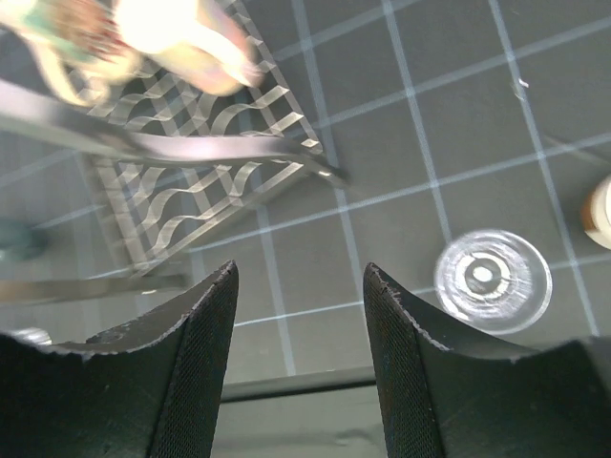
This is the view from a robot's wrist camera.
Which one's nearer, the point at (558, 115) or the point at (185, 428)?
The point at (185, 428).
Please report the distance between the lens and the point at (151, 343).
74 millimetres.
how far is it the point at (419, 208) to the point at (137, 78)
415 millimetres.
What's the depth of the point at (137, 78) in this frame?
513 millimetres.
